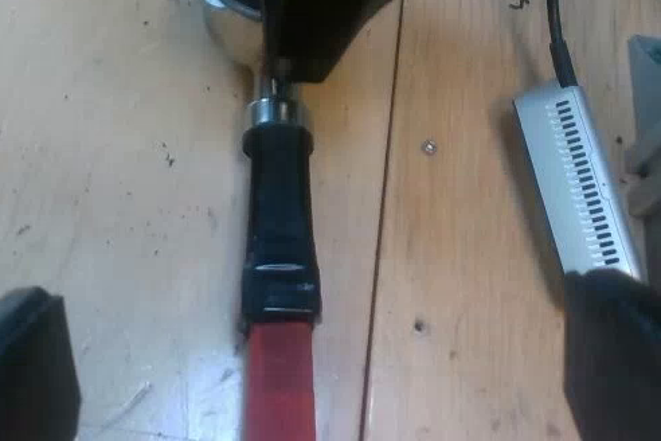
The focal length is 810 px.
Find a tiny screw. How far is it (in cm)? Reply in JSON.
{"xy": [429, 145], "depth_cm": 32.1}
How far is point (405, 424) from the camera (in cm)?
27.2
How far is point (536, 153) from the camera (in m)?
0.302
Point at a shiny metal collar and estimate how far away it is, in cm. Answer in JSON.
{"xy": [276, 109], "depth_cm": 29.0}
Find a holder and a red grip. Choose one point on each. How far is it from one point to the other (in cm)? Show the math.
Holder: pixel (282, 210), depth ≈ 27.5 cm
Red grip: pixel (282, 398), depth ≈ 25.2 cm
Difference across the image ≈ 5.6 cm
Depth difference = 27.5 - 25.2 = 2.3 cm
Distance = √(difference across the image² + depth difference²) = √(5.6² + 2.3²) = 6.1 cm
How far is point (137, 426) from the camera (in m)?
0.261
